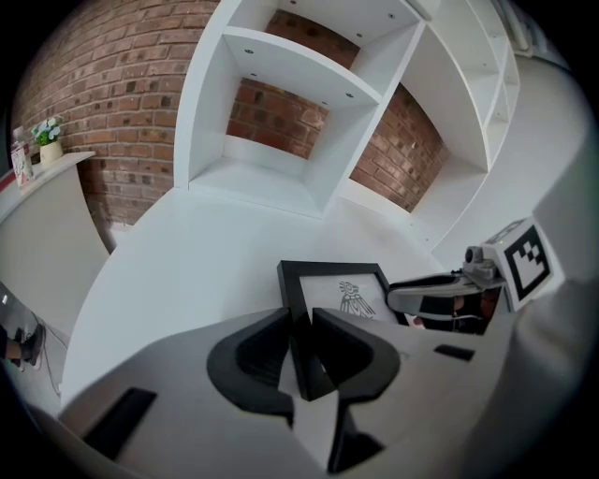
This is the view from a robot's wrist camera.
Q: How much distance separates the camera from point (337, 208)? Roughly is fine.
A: 41 centimeters
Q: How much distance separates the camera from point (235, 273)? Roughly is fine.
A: 13 centimeters
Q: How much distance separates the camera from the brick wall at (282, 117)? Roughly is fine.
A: 38 centimeters
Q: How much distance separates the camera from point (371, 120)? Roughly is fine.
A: 18 centimeters
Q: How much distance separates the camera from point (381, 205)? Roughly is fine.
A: 62 centimeters
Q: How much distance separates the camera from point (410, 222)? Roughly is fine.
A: 72 centimeters
